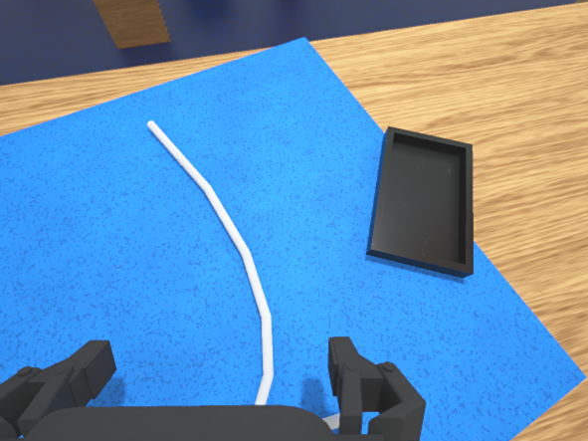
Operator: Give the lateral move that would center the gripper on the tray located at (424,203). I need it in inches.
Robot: Right: 5.6 inches.
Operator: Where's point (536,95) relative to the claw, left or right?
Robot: Right.
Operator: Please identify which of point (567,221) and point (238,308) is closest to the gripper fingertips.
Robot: Point (238,308).
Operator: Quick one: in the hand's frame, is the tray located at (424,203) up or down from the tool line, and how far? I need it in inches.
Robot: Up: 2.1 inches.
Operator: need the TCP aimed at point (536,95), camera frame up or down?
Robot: Up.
